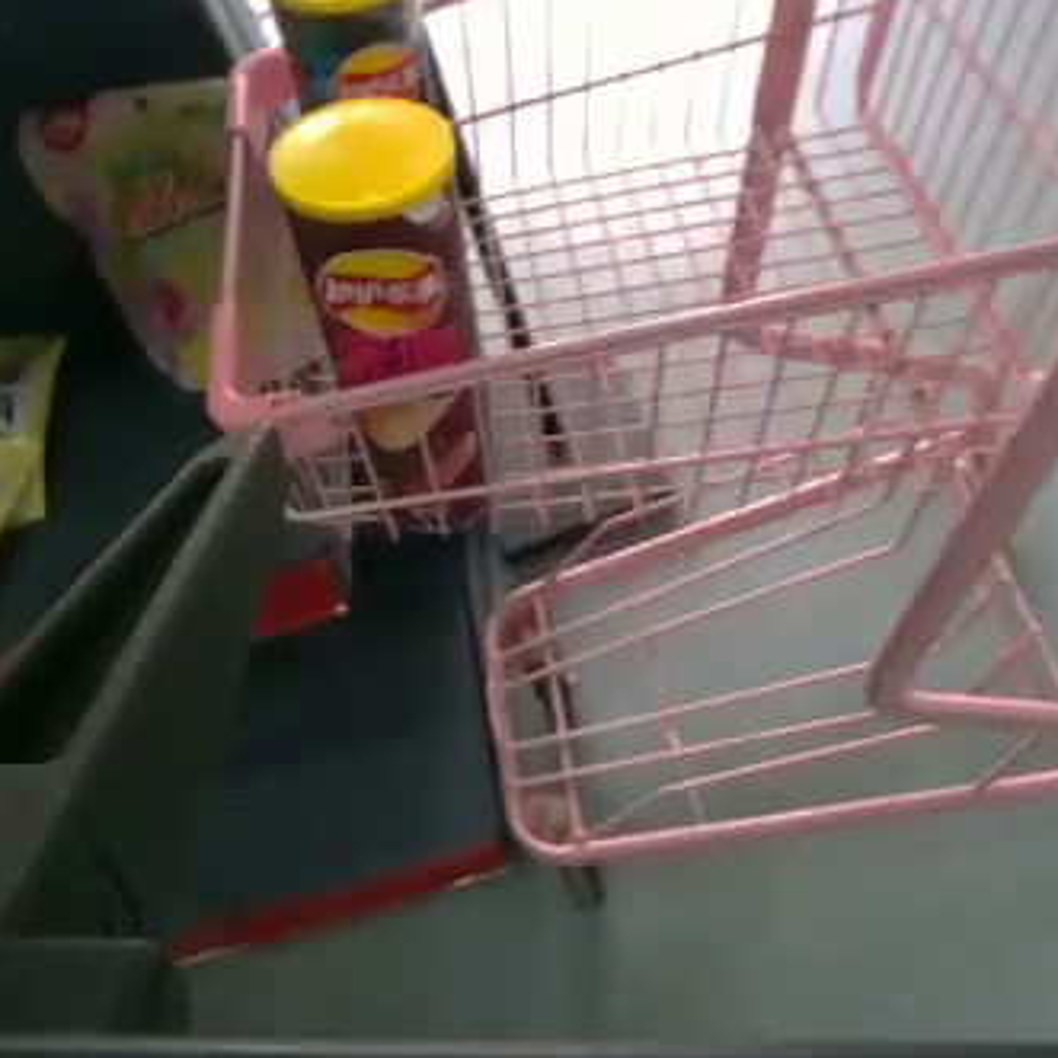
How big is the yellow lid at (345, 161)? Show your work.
True size ≈ 6.9 cm
Opposite edges: (270, 161), (452, 161)
Apparent size = 452 - 270 = 182 px
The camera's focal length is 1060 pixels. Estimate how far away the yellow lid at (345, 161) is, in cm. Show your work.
Depth = focal length · true size / apparent size = 1060 · 6.9 / 182 = 40.2 cm
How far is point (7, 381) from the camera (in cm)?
77.8
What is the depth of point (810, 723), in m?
1.066
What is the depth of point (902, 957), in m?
0.955
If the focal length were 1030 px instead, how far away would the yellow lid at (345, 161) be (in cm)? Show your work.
Depth = focal length · true size / apparent size = 1030 · 6.9 / 182 = 39.0 cm
